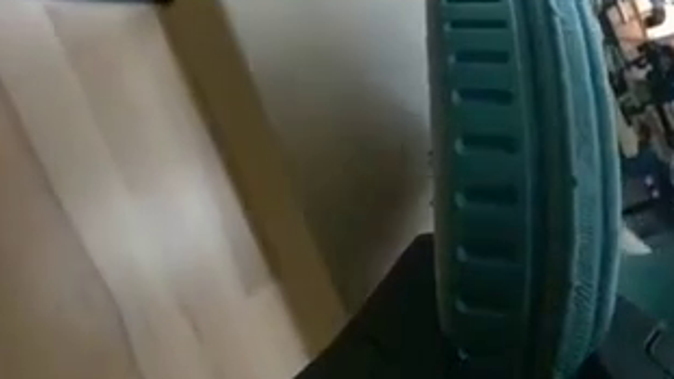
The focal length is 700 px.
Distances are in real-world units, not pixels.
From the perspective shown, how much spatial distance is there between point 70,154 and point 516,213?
0.277 meters

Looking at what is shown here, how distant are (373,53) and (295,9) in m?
0.046

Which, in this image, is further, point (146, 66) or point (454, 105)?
point (146, 66)

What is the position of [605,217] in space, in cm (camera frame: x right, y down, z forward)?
(2.9, 0.3, 7.5)

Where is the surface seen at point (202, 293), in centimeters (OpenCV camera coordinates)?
(-6.3, 5.0, 35.7)

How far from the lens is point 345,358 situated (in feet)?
0.224

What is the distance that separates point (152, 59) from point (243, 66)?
23.0cm

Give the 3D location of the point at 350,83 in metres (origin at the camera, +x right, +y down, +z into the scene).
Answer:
(0.004, -0.032, 0.213)

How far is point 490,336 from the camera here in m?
0.077

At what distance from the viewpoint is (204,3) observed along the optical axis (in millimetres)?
171

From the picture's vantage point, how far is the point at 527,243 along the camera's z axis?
75 millimetres

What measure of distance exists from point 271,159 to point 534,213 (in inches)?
4.01

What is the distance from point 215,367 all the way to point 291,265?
0.641ft

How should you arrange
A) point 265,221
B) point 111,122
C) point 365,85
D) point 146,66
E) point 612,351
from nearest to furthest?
point 612,351, point 265,221, point 365,85, point 111,122, point 146,66

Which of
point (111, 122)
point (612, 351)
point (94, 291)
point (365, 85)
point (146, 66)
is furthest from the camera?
point (146, 66)

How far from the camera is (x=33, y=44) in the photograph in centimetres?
32.0

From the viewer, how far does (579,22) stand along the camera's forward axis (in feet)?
0.254

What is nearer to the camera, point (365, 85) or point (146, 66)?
point (365, 85)

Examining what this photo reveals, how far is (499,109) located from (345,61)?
144 millimetres

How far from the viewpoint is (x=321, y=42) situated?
20.6 centimetres

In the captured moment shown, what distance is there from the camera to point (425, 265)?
0.301 feet

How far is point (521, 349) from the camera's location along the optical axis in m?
0.077

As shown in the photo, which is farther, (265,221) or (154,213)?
(154,213)
